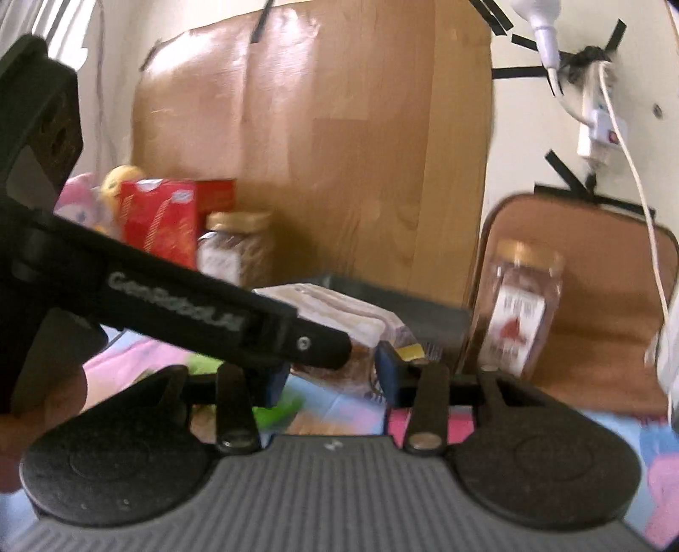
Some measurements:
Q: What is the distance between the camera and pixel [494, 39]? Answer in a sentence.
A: Looking through the camera, pixel [494, 39] is about 32.2cm away.
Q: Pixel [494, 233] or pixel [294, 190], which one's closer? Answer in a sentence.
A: From the camera's viewpoint, the closer of pixel [294, 190] and pixel [494, 233] is pixel [494, 233].
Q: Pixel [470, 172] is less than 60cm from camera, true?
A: Yes.
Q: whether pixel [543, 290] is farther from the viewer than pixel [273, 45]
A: No.
